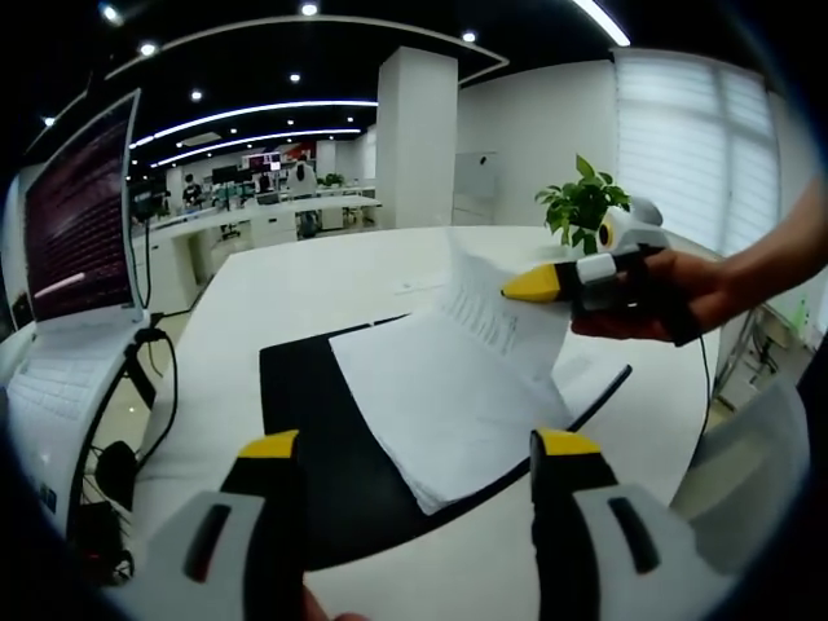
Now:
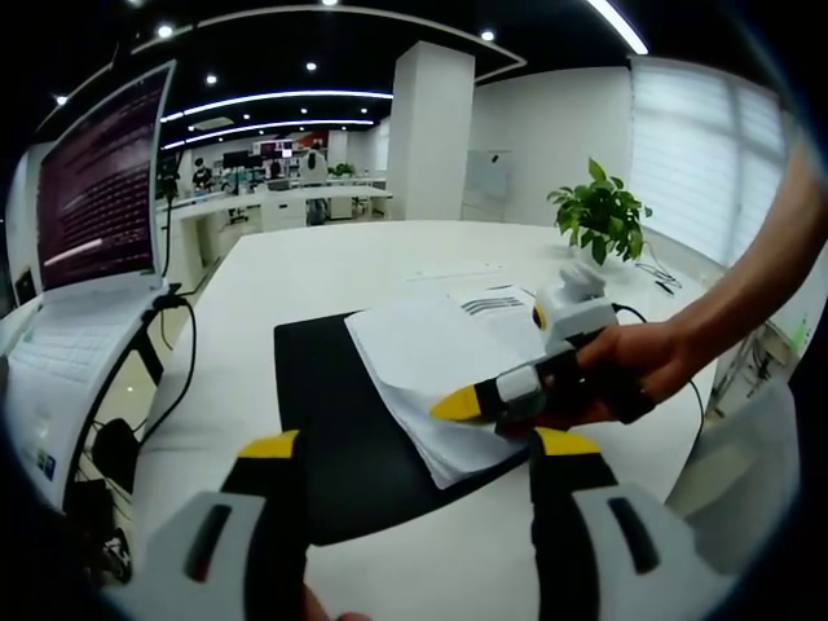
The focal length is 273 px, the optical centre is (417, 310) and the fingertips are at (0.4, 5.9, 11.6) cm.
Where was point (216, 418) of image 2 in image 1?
[206, 444]
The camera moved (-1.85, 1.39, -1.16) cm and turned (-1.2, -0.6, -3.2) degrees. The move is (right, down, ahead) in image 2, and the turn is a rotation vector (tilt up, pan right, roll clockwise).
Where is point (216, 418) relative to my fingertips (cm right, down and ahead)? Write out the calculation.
Same point in image 1: (206, 444)
Lens distortion: too large to triangulate
Depth ≈ 21.9 cm
Right of the camera ≈ -21.7 cm
Down from the camera ≈ 11.7 cm
From the fingertips = (right, down, depth) - fingertips = (-21.7, 11.7, 21.9) - (0.4, 5.9, 11.6) = (-22.1, 5.8, 10.3) cm
Between the fingers? no
